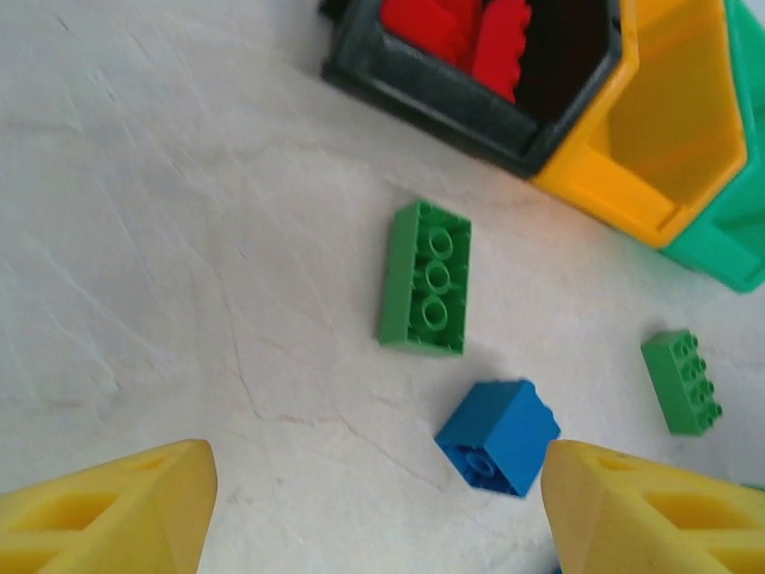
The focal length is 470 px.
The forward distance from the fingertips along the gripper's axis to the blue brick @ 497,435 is 7.7 cm.
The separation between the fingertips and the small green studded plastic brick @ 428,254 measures 12.5 cm.
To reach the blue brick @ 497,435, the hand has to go right.
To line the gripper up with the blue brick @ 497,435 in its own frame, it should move 4.9 cm right and 6.5 cm down.
